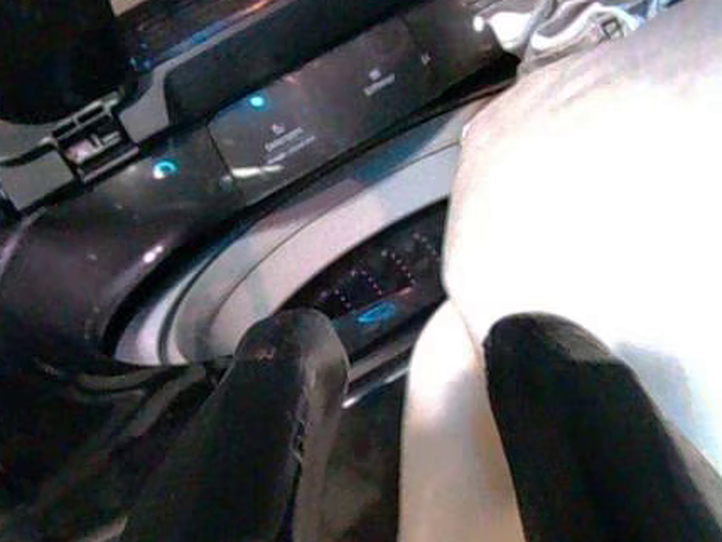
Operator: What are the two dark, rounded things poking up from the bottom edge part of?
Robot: Gripper
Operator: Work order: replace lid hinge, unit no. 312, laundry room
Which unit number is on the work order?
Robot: Unit no. 312
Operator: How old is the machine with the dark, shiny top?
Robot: I can't tell its age from the photo.
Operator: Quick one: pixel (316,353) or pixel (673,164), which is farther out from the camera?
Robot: pixel (673,164)
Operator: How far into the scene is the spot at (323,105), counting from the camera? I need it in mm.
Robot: 528 mm
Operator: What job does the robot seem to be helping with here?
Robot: Doing laundry
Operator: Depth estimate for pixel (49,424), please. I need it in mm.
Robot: 238 mm
